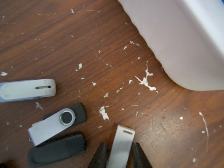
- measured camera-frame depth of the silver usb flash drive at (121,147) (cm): 8.6
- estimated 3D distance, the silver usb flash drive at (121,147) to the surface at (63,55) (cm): 10.9
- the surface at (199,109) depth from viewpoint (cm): 9.8
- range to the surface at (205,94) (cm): 10.0
